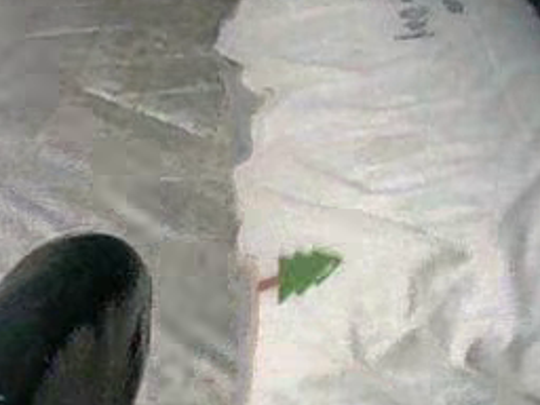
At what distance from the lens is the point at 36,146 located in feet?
2.986

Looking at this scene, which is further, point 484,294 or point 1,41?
point 1,41

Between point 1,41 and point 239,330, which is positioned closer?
point 239,330

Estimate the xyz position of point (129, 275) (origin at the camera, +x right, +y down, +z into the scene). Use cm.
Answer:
(-1.6, 0.8, 10.0)

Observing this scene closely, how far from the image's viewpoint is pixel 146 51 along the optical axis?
1.075 metres

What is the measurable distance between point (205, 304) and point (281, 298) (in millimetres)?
165

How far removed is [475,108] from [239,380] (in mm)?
257

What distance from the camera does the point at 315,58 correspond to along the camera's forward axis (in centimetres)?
71.2

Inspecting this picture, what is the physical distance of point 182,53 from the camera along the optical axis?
1.062 meters

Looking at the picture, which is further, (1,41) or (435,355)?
(1,41)

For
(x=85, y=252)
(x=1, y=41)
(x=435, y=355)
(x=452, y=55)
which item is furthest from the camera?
(x=1, y=41)

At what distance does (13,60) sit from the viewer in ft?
3.538

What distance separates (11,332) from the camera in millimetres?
80

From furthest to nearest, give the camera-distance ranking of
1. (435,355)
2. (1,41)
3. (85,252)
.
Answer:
1. (1,41)
2. (435,355)
3. (85,252)

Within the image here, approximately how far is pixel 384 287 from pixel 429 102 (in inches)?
6.74

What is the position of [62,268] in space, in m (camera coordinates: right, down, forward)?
(-0.022, 0.007, 0.094)

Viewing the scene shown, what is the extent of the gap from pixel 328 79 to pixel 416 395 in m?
0.280

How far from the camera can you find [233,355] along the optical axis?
641 millimetres

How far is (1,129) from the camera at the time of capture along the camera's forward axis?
0.945 meters

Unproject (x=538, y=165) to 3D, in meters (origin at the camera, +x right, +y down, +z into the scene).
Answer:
(0.175, -0.024, 0.550)

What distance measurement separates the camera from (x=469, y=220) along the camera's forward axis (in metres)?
0.519

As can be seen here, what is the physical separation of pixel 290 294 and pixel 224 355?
130mm

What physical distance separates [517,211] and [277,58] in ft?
0.998
